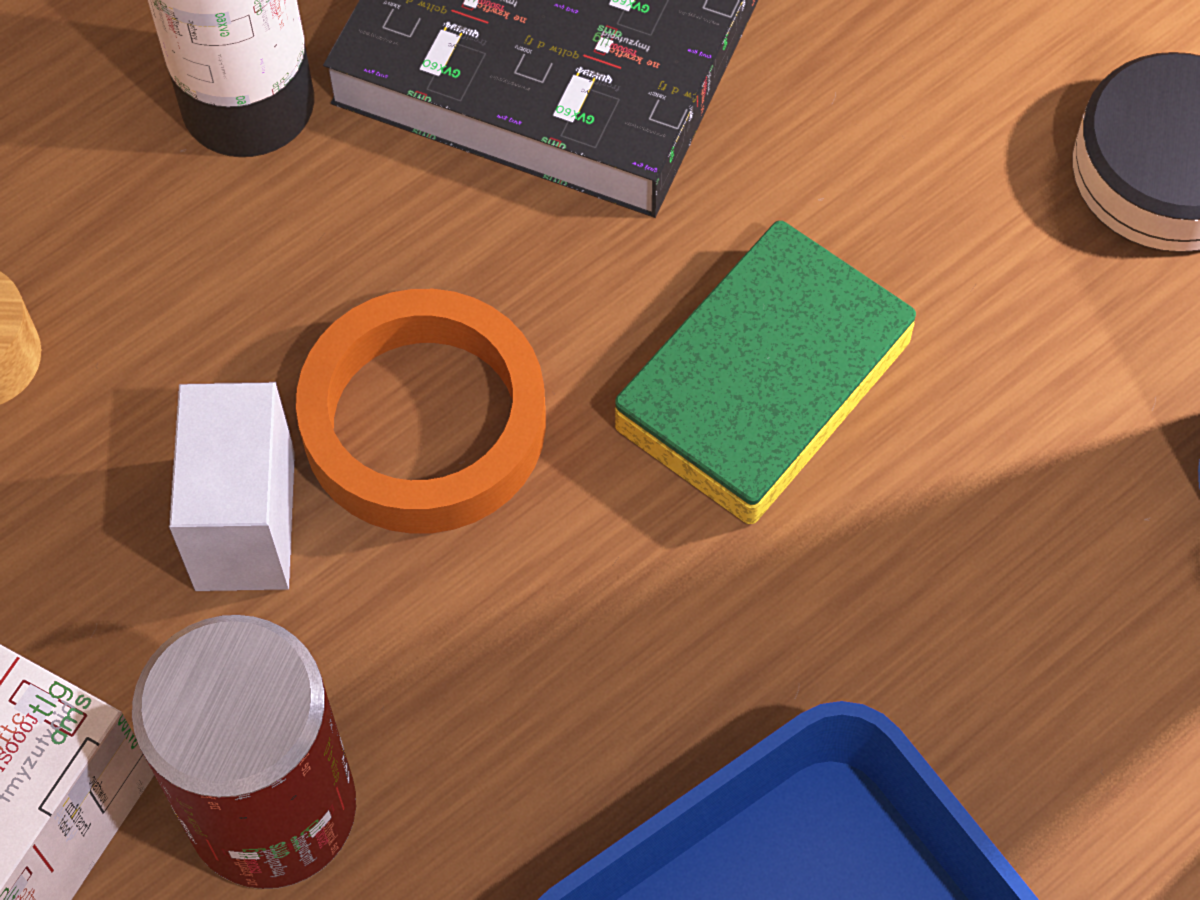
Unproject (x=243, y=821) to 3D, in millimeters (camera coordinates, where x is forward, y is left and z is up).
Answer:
(840, 124, -129)

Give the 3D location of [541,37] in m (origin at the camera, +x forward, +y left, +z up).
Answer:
(1.056, 0.026, 0.181)

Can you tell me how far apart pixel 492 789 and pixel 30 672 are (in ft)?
0.60

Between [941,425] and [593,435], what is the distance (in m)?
0.14

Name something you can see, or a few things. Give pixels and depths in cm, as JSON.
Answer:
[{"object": "box", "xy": [233, 486], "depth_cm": 92.4}, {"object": "can", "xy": [246, 750], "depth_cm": 81.7}]

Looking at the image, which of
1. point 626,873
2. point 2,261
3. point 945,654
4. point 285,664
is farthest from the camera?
point 2,261

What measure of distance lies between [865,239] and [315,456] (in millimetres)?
258

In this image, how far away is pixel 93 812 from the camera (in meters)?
0.90

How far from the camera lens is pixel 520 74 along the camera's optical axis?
1048 millimetres

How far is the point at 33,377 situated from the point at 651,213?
0.27m

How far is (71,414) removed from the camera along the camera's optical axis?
3.315 ft

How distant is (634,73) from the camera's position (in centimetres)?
104.8

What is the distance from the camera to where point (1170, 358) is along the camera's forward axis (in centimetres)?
101.9

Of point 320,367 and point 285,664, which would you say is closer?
point 285,664

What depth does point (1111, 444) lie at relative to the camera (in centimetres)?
100.1

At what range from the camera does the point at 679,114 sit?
3.406 feet

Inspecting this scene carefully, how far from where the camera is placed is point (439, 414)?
100.9cm

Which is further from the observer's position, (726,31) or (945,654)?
(726,31)
